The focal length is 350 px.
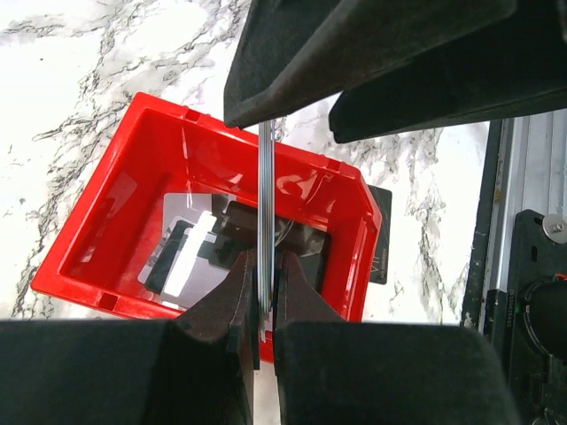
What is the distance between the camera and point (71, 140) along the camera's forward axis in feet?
0.86

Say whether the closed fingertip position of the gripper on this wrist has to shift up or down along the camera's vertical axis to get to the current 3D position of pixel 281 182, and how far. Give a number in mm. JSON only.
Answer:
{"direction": "up", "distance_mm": 42}

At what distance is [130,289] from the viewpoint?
0.23m

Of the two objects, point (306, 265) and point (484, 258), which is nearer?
point (306, 265)

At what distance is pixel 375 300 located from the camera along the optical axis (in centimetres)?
27.3

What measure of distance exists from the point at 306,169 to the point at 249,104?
4.89 inches

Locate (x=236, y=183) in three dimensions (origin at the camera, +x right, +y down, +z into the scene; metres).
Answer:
(-0.037, -0.024, 0.254)

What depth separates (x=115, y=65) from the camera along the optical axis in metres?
0.29

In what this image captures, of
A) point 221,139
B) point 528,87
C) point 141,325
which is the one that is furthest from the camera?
point 221,139

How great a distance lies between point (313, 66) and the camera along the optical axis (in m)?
0.07

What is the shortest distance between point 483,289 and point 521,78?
25.8cm

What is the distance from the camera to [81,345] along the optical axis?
0.03 m

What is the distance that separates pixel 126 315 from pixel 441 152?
309 mm

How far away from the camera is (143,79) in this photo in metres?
0.29

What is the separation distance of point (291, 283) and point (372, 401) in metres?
0.07

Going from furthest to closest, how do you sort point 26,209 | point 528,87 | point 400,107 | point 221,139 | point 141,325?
point 26,209
point 221,139
point 400,107
point 528,87
point 141,325

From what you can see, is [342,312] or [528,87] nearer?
[528,87]

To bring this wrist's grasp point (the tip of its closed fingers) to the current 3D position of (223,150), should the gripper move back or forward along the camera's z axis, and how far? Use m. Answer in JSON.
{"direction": "forward", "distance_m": 0.067}

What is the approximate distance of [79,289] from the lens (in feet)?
0.52

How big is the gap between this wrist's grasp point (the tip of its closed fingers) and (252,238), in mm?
113

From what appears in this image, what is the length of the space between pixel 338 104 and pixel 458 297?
0.23 m

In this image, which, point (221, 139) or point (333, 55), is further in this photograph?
point (221, 139)

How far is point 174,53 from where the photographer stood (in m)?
0.31

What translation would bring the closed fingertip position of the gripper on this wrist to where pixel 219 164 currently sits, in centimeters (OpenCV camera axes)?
(-3.8, -5.4, 8.4)

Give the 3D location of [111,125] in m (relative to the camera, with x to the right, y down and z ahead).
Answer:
(-0.139, -0.072, 0.273)

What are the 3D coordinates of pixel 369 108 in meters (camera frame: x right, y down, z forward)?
(0.030, -0.039, 0.124)

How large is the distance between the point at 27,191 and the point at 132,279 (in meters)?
0.10
